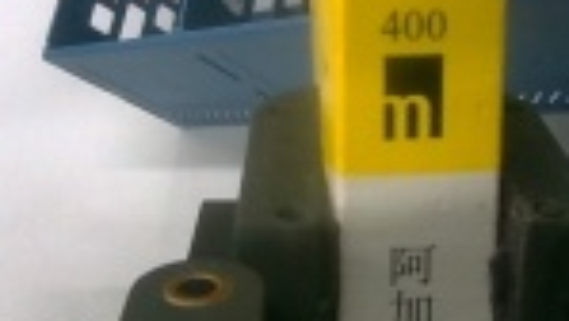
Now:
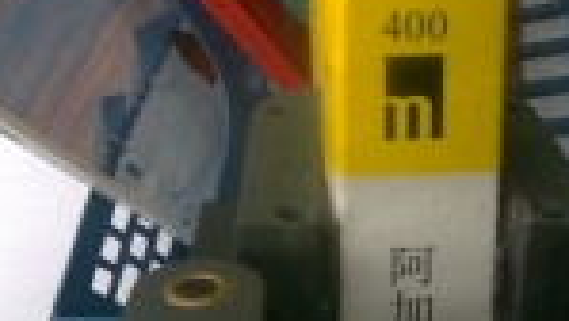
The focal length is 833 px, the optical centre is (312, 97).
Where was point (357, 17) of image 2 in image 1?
moved
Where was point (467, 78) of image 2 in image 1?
moved
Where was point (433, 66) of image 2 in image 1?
moved
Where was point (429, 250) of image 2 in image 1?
moved
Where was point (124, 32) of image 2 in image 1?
out of view
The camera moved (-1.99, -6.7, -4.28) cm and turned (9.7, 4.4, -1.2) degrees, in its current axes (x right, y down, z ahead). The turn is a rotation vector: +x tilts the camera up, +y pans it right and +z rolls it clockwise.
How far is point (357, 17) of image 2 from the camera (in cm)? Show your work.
Match in image 1: it moved, so can't triangulate
Estimated depth ≈ 7.5 cm
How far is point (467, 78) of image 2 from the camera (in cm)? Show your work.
Match in image 1: it moved, so can't triangulate
Estimated depth ≈ 7.7 cm
